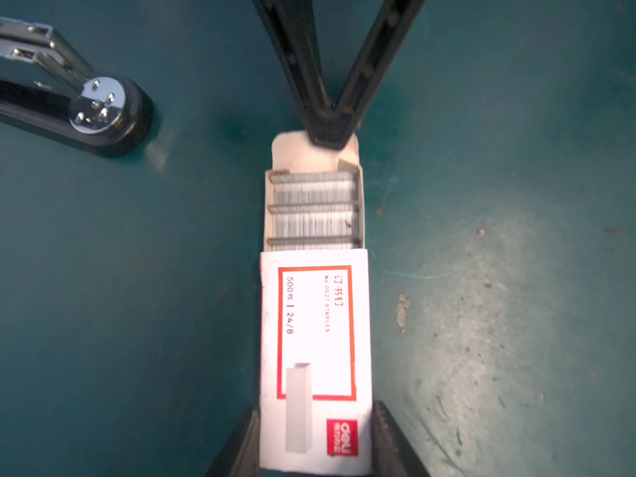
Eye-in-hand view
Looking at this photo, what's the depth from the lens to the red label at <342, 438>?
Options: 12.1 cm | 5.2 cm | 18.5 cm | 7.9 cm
7.9 cm
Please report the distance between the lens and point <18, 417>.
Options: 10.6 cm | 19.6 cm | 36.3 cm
10.6 cm
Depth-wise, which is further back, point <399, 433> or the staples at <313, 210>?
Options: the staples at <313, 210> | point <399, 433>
the staples at <313, 210>
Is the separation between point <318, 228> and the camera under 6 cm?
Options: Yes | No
No
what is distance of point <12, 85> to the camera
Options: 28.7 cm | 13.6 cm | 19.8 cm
13.6 cm
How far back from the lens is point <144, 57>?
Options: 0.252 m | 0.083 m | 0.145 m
0.145 m
